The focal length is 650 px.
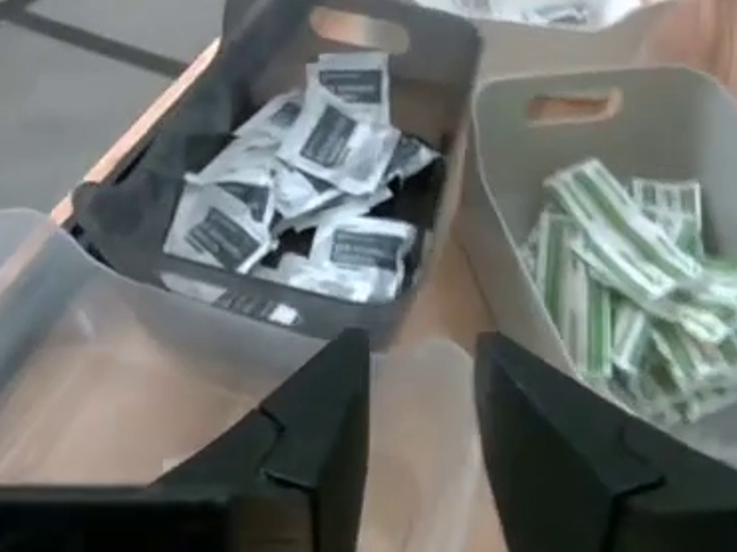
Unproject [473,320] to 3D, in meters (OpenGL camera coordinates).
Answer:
(0.052, -0.022, -0.319)

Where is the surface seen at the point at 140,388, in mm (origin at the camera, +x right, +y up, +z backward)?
(-100, -49, -282)

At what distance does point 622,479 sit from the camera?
6.2 centimetres

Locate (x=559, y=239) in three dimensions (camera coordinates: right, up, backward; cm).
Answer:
(9.4, 1.8, -31.6)

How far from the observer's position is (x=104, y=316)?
0.964 ft

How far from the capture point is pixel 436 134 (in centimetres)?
36.2

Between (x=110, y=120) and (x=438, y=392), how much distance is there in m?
1.50

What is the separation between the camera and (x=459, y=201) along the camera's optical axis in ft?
1.09

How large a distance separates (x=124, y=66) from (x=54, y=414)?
1.63 metres

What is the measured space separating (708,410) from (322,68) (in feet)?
0.87

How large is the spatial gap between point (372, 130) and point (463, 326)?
4.89 inches

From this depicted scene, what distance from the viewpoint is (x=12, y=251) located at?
24.3cm

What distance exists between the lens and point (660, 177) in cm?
36.0

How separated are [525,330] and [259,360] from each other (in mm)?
116

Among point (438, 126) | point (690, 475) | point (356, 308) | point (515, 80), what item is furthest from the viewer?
point (438, 126)

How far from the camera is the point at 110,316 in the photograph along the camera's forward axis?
0.966 ft

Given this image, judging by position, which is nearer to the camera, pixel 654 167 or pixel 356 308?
pixel 356 308

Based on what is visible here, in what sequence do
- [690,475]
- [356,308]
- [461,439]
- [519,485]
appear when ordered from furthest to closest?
[461,439] → [356,308] → [519,485] → [690,475]

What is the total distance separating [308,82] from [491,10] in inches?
7.74

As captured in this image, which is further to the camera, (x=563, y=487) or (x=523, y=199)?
(x=523, y=199)

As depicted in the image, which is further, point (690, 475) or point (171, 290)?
point (171, 290)

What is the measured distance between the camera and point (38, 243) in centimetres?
24.5

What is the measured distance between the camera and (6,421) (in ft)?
0.88
